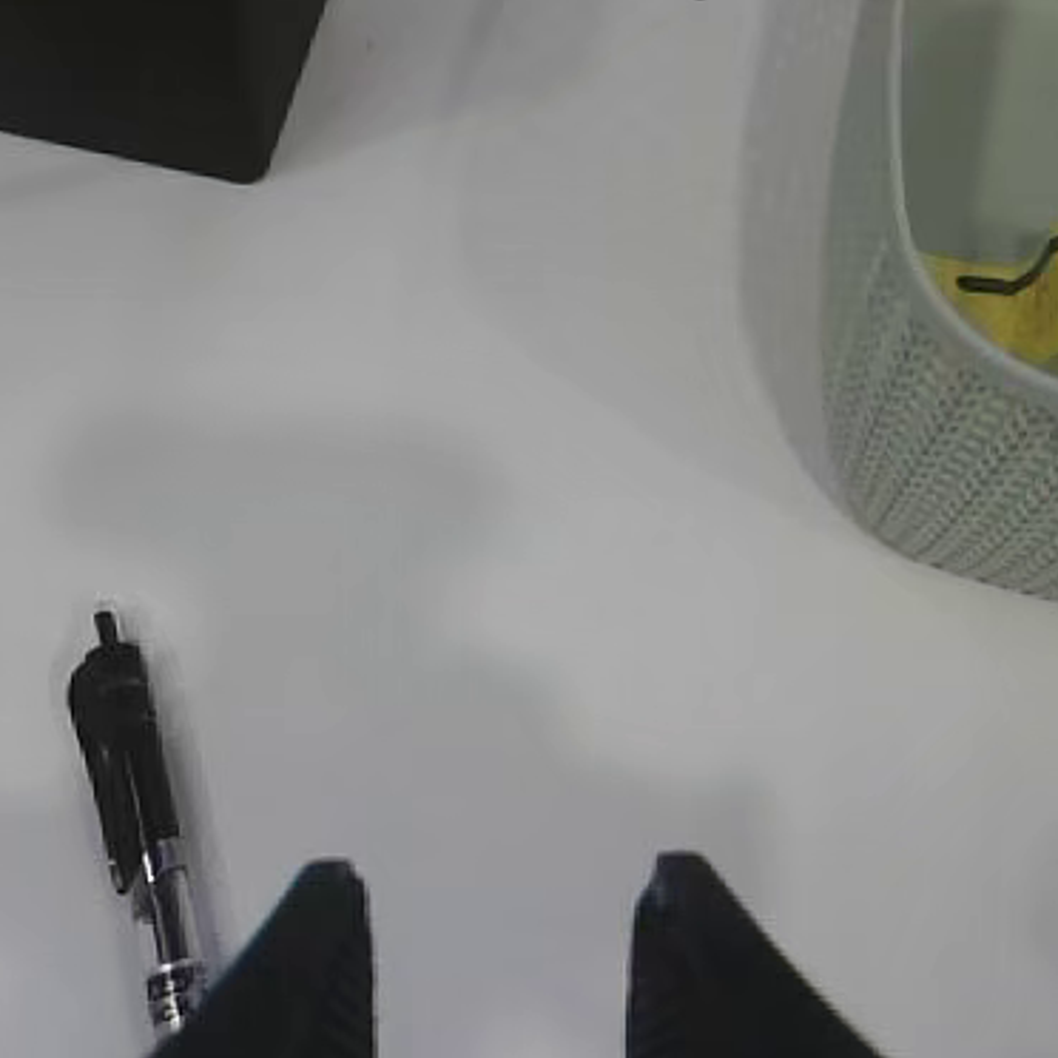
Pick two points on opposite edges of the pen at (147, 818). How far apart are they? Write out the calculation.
True size ≈ 1.5 cm
Endpoints: (100, 829), (178, 812)
Size in pixels = √((178 - 100)² + (829 - 812)²) = 80 px
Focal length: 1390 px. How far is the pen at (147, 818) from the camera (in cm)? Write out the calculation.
Depth = focal length × true size / size in pixels = 1390 × 1.5 / 80 = 26.1 cm
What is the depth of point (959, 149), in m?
0.352
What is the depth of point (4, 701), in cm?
28.8
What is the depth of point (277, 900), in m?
0.273
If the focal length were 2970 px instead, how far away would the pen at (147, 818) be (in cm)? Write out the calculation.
Depth = focal length × true size / size in pixels = 2970 × 1.5 / 80 = 55.7 cm
